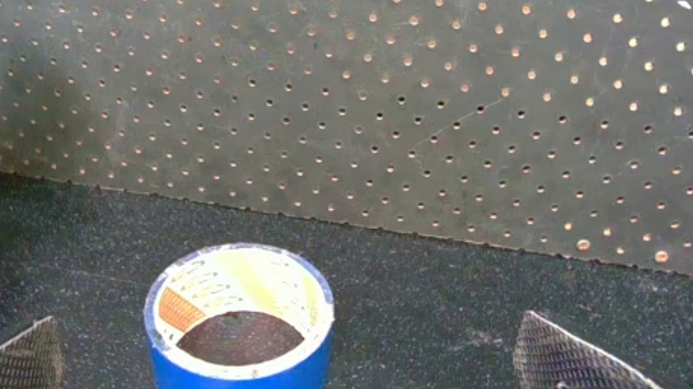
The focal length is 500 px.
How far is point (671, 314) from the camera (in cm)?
31.2
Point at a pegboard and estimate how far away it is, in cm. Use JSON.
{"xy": [475, 73], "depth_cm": 31.2}
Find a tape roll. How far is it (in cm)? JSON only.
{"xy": [239, 297], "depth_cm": 29.7}
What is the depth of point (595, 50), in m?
0.293
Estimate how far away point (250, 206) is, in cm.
39.0
